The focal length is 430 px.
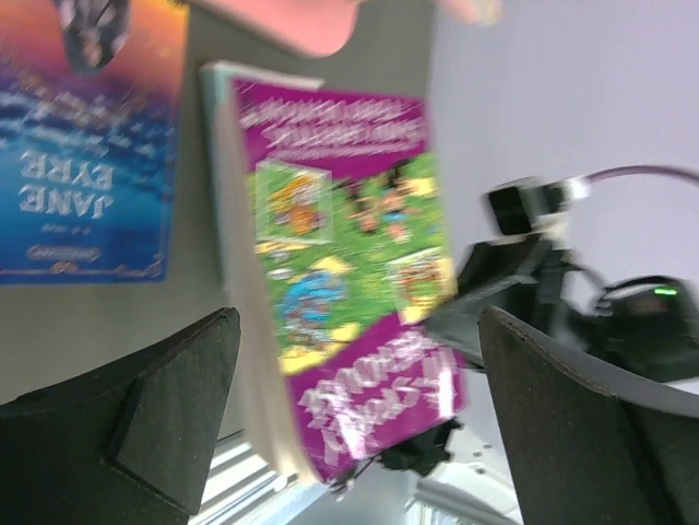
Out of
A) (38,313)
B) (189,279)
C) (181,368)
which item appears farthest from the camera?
(189,279)

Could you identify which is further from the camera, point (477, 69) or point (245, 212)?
point (477, 69)

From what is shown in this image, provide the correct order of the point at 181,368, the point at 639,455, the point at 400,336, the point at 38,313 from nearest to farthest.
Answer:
the point at 639,455, the point at 181,368, the point at 400,336, the point at 38,313

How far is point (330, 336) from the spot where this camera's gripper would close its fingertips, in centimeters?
7.2

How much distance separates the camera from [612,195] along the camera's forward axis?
706 millimetres

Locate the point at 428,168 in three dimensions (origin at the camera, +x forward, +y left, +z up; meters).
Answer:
(0.267, -0.046, 0.059)

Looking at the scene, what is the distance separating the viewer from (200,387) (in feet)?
0.37

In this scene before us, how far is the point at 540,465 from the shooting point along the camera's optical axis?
0.324ft

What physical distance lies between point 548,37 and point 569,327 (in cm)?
65.7

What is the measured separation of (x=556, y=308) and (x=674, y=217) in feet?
1.73

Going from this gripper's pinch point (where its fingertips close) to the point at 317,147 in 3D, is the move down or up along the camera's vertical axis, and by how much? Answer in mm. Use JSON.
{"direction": "up", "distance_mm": 81}

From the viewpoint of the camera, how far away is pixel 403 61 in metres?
0.68

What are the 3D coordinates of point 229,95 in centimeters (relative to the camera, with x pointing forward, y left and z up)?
(20.5, 6.0, 8.1)

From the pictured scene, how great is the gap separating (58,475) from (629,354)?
13.74 inches

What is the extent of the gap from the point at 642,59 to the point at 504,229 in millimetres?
554

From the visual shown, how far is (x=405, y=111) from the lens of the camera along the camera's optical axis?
0.858 ft

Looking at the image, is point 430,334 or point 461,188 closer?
point 430,334

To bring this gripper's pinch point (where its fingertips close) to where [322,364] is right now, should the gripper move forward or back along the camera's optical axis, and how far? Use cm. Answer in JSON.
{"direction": "forward", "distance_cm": 6.3}

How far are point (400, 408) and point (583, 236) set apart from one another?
62.9cm

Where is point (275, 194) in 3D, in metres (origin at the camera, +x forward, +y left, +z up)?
(0.211, 0.039, 0.034)

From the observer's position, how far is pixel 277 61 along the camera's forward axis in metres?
0.43

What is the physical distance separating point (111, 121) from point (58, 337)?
0.483 ft

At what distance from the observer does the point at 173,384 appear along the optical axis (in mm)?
98

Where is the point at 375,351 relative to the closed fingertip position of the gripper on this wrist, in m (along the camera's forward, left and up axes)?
(0.083, -0.010, -0.029)

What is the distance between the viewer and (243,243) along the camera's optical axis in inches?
8.34

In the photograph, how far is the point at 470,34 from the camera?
0.83 metres

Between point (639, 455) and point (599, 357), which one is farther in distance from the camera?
point (599, 357)
